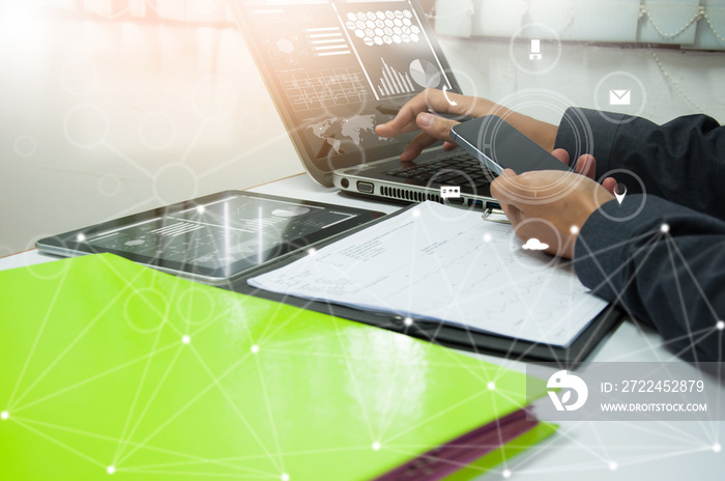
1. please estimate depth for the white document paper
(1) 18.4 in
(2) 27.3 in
2
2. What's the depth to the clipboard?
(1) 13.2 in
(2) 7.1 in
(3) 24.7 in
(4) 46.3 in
3
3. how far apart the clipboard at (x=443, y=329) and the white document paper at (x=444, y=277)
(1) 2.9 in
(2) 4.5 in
1
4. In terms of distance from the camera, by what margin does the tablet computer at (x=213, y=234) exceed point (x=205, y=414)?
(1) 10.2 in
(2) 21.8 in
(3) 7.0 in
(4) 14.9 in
1
